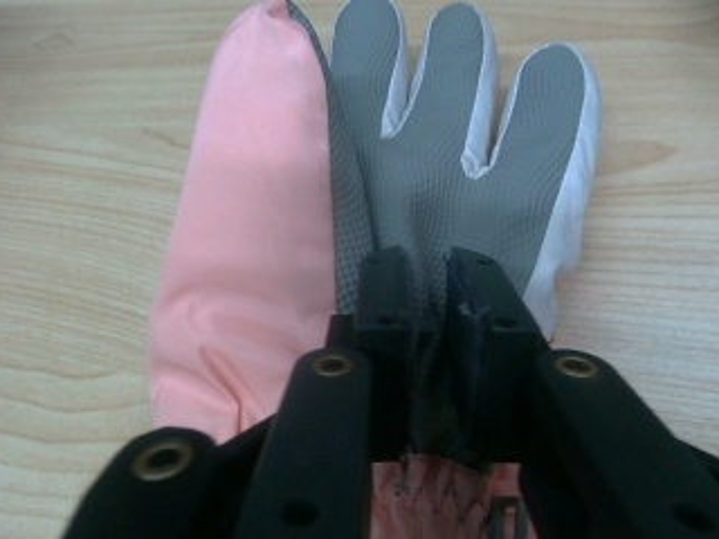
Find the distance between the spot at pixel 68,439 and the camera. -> That's 14.1 centimetres.
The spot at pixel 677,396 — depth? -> The spot at pixel 677,396 sits about 11.5 centimetres away.
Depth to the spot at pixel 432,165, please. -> Maybe 11.6 centimetres.
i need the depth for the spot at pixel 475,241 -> Estimated at 10.4 centimetres.
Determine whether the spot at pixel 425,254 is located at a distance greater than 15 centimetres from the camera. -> No.
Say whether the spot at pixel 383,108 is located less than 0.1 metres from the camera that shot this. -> No.
